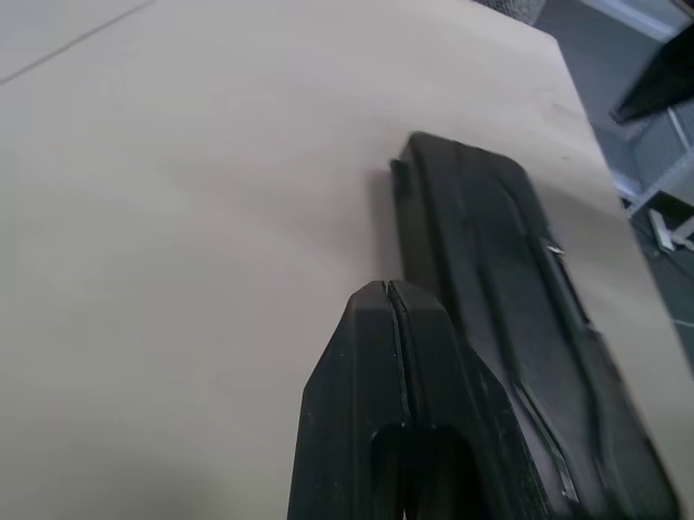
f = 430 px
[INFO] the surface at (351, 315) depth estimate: 74 mm
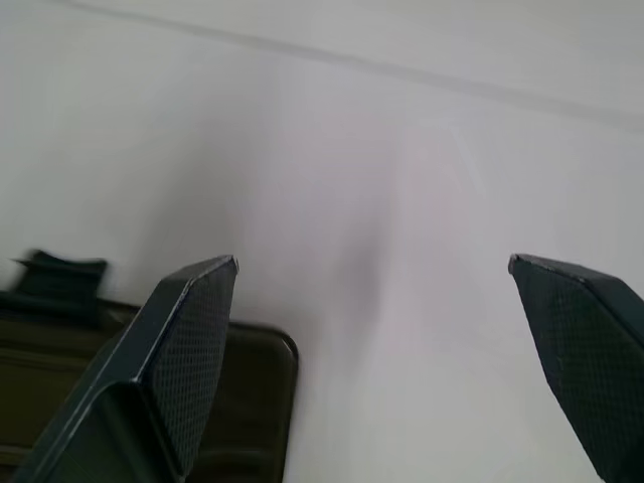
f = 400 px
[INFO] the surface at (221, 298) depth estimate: 91 mm
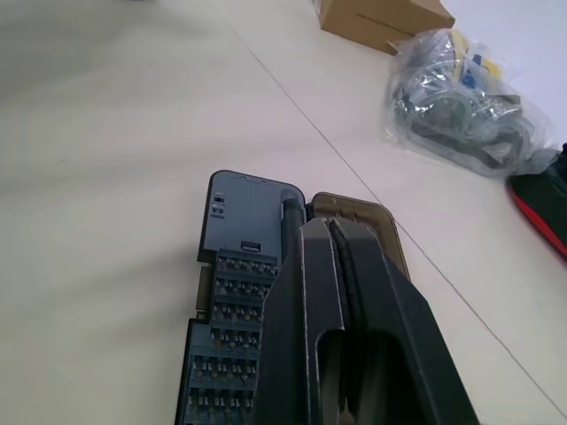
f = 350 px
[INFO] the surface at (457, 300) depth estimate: 310 mm
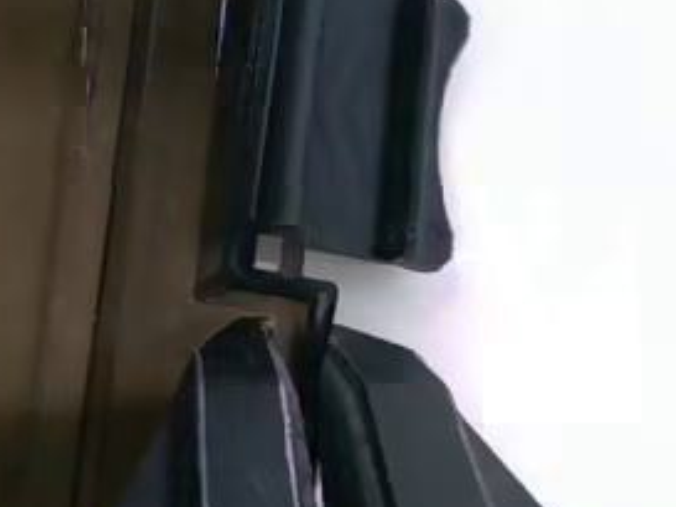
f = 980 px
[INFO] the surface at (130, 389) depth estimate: 98 mm
